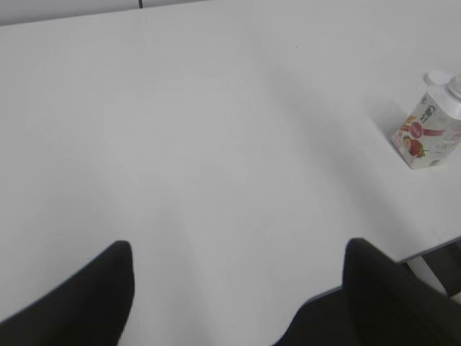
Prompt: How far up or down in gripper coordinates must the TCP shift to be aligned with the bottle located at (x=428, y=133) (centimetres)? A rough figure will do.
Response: down 4cm

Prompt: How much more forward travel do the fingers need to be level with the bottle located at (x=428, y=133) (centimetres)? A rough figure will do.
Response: around 29cm

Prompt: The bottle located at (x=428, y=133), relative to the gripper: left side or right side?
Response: right

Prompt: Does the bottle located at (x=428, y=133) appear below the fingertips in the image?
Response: no

